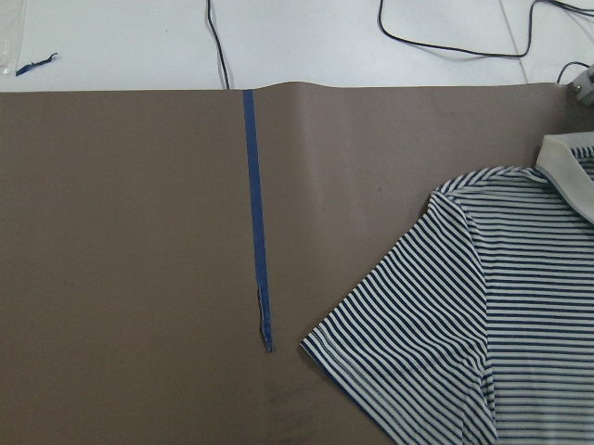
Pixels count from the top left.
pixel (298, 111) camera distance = 44 centimetres
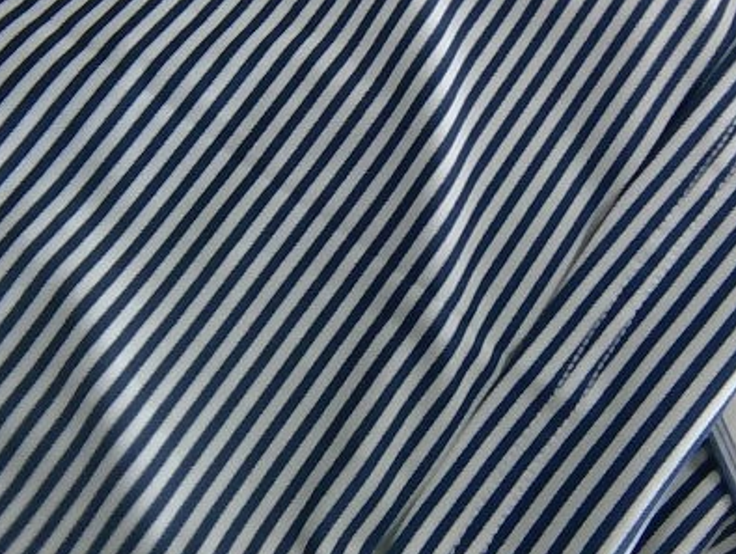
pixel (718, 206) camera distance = 23 centimetres
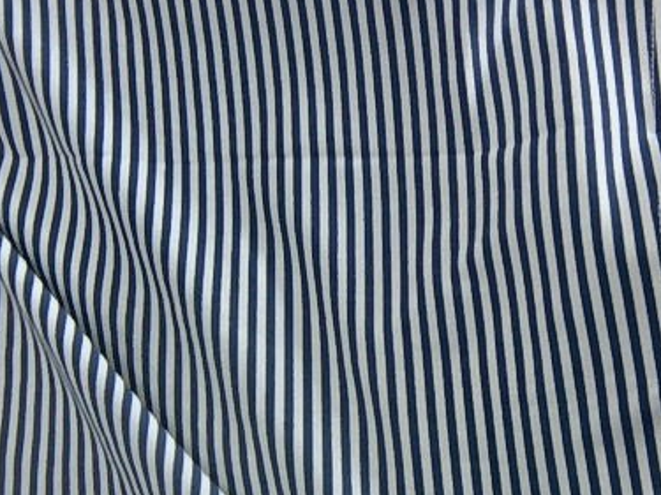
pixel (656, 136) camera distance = 26 centimetres
